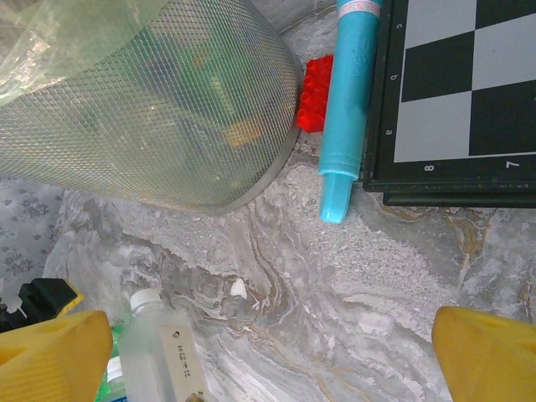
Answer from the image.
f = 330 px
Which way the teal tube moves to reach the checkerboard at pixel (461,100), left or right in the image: right.
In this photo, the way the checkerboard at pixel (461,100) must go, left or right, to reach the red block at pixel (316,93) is left.
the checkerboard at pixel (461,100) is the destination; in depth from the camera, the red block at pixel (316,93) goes closer
